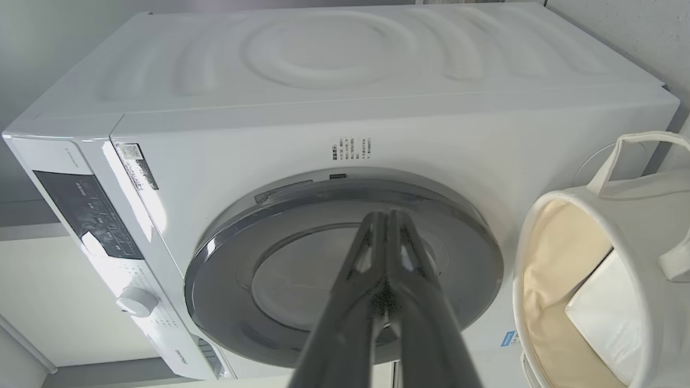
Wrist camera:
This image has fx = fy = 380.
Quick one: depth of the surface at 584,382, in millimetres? About 508 mm
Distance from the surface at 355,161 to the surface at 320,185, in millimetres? About 52 mm
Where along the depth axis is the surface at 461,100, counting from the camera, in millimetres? About 456 mm
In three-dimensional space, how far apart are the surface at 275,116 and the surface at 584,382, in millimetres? About 539 mm
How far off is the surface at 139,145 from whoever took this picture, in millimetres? About 445 mm
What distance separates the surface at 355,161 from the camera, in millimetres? About 470 mm
